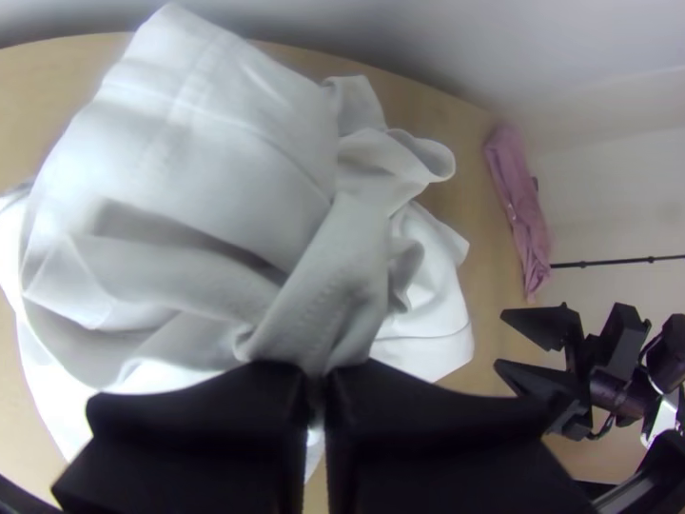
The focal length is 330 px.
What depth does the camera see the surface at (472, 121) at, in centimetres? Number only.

48.1

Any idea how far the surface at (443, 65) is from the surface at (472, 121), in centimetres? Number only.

17.2

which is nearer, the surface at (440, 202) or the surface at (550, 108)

surface at (440, 202)

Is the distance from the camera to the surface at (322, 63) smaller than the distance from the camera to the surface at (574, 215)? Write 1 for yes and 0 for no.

1

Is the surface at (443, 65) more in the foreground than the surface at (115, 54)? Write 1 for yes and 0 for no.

0

